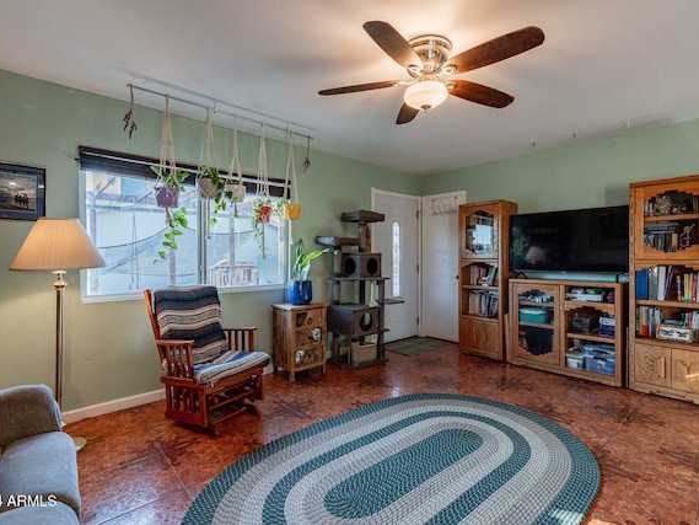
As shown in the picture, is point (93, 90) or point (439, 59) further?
point (93, 90)

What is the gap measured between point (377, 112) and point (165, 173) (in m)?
1.82

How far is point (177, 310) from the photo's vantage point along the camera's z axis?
2.83m

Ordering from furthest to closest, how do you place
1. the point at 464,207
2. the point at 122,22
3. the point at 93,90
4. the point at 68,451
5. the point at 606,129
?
1. the point at 464,207
2. the point at 606,129
3. the point at 93,90
4. the point at 122,22
5. the point at 68,451

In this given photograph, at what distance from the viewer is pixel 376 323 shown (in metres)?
4.06

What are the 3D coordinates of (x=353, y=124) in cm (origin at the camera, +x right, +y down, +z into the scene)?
(4, -127, 336)

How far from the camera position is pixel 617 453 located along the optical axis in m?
2.19

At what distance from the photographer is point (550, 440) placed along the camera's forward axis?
2323 mm

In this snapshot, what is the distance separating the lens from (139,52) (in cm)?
223

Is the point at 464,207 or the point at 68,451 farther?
the point at 464,207

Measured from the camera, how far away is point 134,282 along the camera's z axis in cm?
306

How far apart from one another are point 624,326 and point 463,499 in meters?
2.61

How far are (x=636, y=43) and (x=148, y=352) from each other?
398cm

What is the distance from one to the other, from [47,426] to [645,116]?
458 cm

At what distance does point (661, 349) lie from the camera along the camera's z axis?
305cm

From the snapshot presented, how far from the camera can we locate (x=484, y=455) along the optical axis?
7.10 feet

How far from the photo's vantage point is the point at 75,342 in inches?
108

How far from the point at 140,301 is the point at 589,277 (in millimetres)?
4290

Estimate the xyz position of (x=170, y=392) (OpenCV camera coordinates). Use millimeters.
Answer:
(-1293, 942, 2688)

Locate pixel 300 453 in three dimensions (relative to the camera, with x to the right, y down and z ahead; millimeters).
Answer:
(-296, 1160, 2236)

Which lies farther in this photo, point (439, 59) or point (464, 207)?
point (464, 207)

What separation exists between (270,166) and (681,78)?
11.1ft

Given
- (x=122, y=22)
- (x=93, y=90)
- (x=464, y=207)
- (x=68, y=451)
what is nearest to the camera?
(x=68, y=451)
